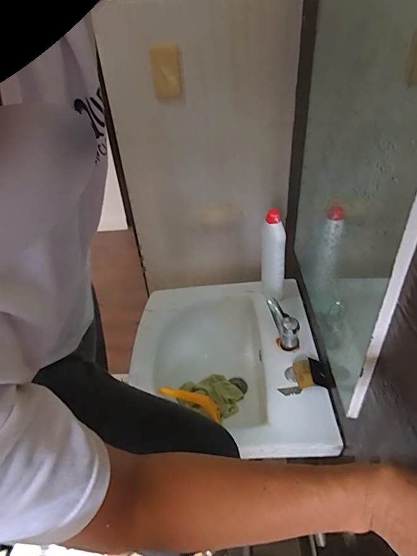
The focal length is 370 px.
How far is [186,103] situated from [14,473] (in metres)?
0.94

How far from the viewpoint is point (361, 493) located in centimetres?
29.3

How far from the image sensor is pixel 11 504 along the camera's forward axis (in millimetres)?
202

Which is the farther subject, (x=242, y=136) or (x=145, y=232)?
(x=145, y=232)

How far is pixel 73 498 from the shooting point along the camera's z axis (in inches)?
9.25

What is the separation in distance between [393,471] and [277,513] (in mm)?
100

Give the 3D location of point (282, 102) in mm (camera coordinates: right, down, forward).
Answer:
(176, -418, 878)

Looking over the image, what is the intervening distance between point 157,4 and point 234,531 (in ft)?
3.22

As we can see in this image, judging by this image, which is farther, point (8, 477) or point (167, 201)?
point (167, 201)

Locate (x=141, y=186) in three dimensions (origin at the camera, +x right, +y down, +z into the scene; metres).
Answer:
(-0.203, -0.275, 1.115)

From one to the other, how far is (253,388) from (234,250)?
1.411 ft

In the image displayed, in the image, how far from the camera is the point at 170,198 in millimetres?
1119

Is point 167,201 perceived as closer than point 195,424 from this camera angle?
No

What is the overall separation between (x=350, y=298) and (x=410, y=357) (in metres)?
0.59

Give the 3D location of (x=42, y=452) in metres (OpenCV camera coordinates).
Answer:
(-0.096, 0.101, 0.214)

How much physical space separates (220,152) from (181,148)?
0.376ft

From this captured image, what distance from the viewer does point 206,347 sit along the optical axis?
0.98 meters

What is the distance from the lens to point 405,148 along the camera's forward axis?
387 mm

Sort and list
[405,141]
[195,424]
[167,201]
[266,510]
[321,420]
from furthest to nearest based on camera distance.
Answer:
[167,201] > [321,420] > [195,424] > [405,141] > [266,510]

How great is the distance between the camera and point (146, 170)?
108.8 centimetres

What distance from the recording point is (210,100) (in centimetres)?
92.8

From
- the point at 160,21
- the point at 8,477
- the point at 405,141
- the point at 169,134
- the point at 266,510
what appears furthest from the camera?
the point at 169,134

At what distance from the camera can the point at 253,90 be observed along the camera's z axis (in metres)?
0.88
